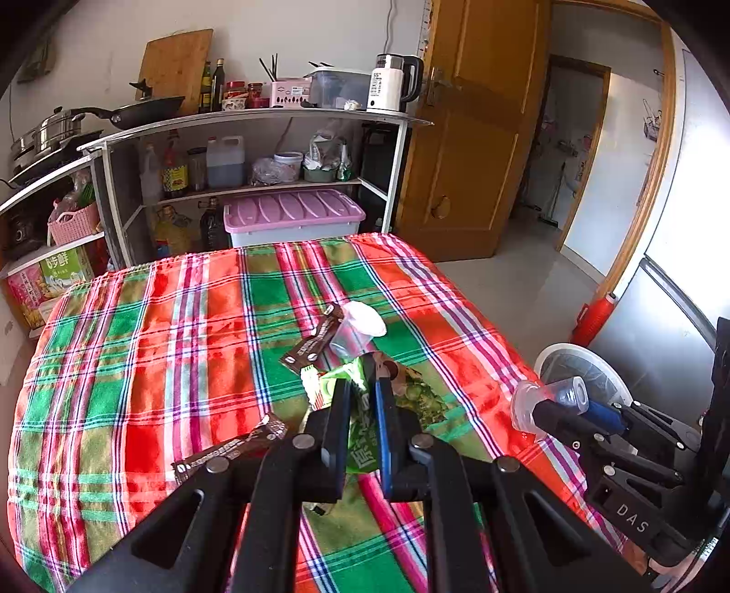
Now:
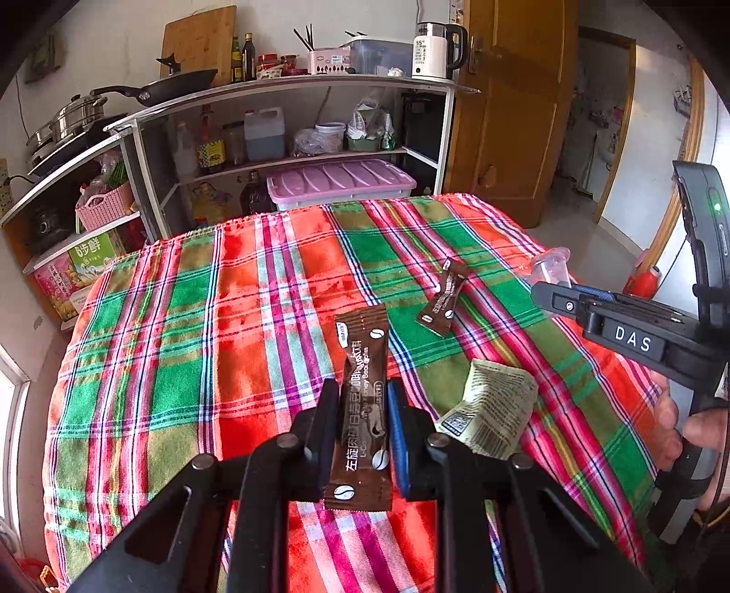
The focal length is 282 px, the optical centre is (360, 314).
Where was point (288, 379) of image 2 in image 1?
[176, 400]
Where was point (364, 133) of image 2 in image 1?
[319, 164]
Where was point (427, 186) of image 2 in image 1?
[379, 217]
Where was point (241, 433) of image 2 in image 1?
[141, 437]
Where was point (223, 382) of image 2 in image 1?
[134, 398]
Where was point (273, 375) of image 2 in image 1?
[167, 396]
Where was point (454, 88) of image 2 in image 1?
[406, 121]
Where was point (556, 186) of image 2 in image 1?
[520, 215]
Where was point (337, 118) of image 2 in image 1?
[296, 147]
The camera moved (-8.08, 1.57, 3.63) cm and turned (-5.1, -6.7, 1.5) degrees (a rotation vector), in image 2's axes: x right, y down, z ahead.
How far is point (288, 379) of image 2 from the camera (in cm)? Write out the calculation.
Match in image 1: (176, 400)
Lens distortion: too large to triangulate
Estimated depth ≈ 17.5 cm
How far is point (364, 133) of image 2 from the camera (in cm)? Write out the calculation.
Match in image 1: (319, 164)
Lens distortion: too large to triangulate
Estimated depth ≈ 96.8 cm
